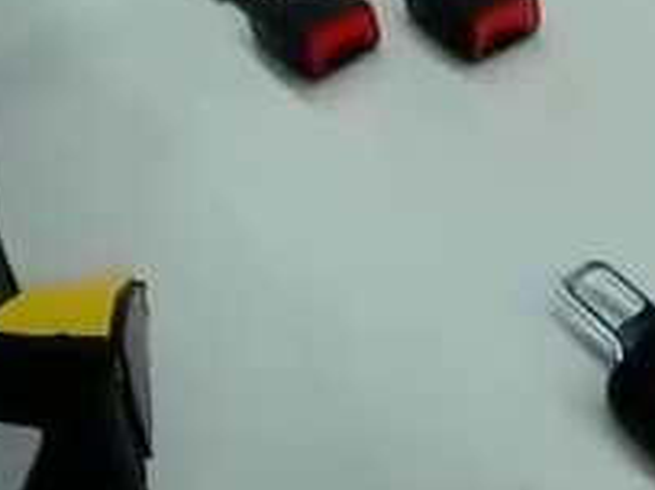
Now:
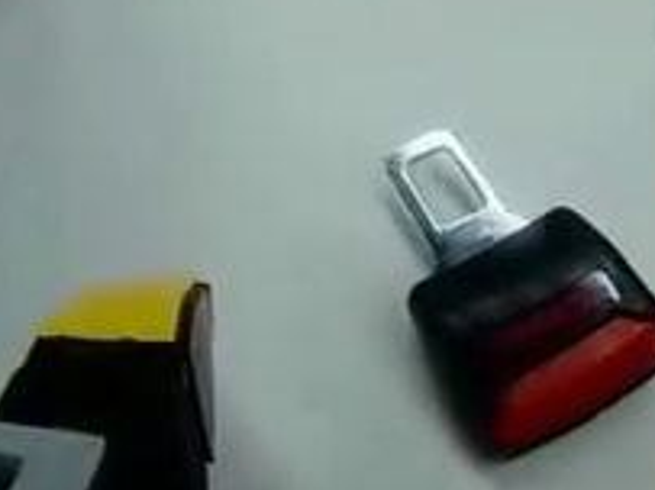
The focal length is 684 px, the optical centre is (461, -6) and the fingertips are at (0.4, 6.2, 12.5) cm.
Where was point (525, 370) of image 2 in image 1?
out of view
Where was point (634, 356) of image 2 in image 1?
out of view
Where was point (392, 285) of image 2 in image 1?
[577, 374]
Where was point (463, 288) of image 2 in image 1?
out of view
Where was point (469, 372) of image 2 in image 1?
out of view
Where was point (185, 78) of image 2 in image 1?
[346, 237]
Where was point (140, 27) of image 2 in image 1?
[285, 195]
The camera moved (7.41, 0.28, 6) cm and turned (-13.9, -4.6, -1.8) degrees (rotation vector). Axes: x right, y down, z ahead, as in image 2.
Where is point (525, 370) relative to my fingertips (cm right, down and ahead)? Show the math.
In image 1: out of view, so can't triangulate
Depth ≈ 12.8 cm
Right of the camera ≈ 1.3 cm
Down from the camera ≈ 7.9 cm
From the fingertips = (right, down, depth) − fingertips = (1.3, 7.9, 12.8) − (0.4, 6.2, 12.5) = (0.9, 1.7, 0.3) cm
Between the fingers? maybe
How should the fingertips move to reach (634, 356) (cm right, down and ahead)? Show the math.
In image 1: out of view, so can't triangulate
Depth ≈ 13.0 cm
Right of the camera ≈ 3.7 cm
Down from the camera ≈ 7.8 cm
From the fingertips = (right, down, depth) − fingertips = (3.7, 7.8, 13.0) − (0.4, 6.2, 12.5) = (3.3, 1.6, 0.5) cm
Between the fingers? maybe
